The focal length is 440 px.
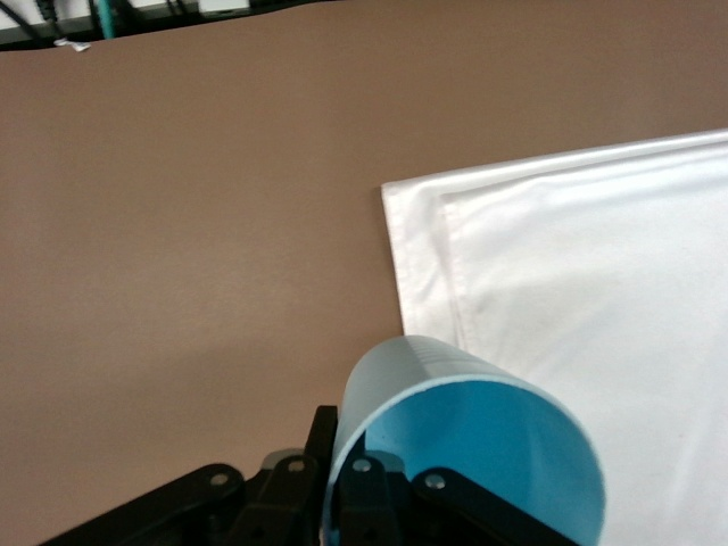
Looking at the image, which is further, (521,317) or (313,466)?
(521,317)

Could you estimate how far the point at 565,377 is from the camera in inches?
14.13

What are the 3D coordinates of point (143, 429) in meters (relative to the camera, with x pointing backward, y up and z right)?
(-0.354, -0.123, -0.181)

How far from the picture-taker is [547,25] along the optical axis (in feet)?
1.175

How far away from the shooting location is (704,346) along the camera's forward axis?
361 millimetres

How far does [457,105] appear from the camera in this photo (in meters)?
0.357

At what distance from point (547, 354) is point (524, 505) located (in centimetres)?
22.0

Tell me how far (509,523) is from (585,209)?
31.8 centimetres

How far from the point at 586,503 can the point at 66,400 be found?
38.1 centimetres

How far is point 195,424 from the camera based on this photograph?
1.165ft

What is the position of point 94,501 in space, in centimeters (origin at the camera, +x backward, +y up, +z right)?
(-35.4, -18.1, -22.1)

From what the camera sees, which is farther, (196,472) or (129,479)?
(129,479)

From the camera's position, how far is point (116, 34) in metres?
0.362

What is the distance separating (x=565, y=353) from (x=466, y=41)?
26.7 centimetres

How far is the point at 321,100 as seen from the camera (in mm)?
356

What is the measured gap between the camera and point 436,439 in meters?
0.204
